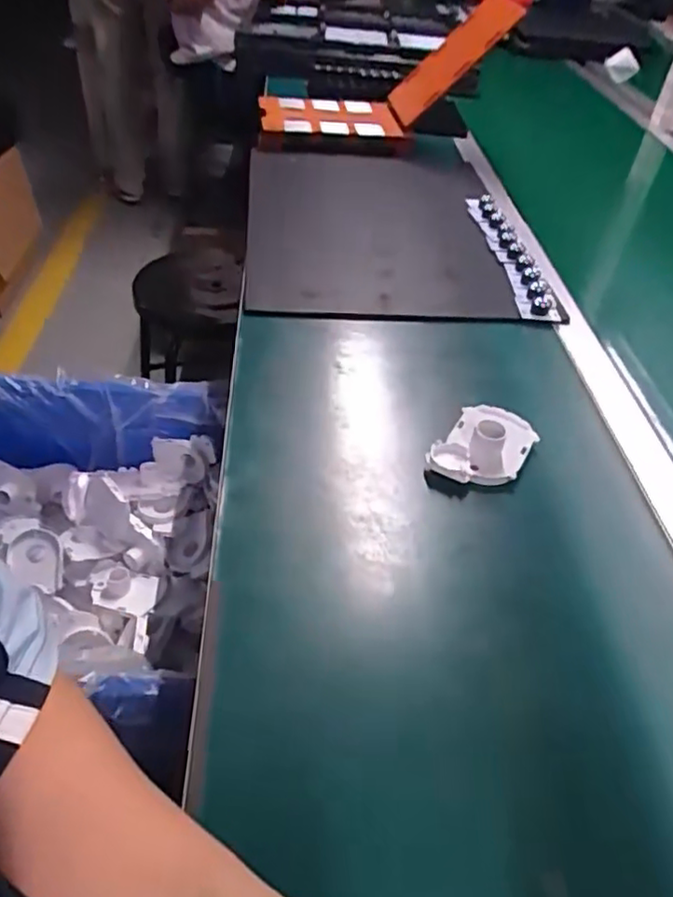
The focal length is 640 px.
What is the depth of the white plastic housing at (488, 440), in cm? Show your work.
Opposite edges: (431, 444), (534, 444)
Physical size ≈ 8.7 cm
Size in the image = 534 − 431 = 103 px
Distance from the camera = focal length × physical size / size in the image = 640 × 8.7 / 103 = 54.1 cm
